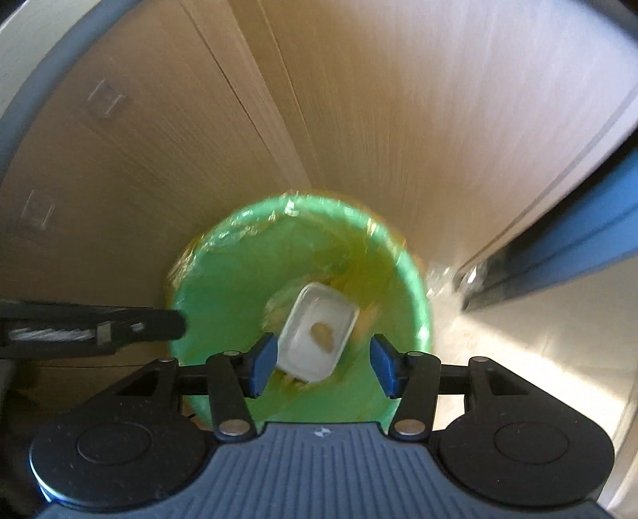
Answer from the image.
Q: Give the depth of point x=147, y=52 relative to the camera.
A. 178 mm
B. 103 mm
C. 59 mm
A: A
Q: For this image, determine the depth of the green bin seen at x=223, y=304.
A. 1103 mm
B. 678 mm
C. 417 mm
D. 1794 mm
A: C
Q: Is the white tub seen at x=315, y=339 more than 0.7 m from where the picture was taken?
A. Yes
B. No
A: B
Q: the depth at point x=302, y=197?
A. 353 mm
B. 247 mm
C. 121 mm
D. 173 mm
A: A
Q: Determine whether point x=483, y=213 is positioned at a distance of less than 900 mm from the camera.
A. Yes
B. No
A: A
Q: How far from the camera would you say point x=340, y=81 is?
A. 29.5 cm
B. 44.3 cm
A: A
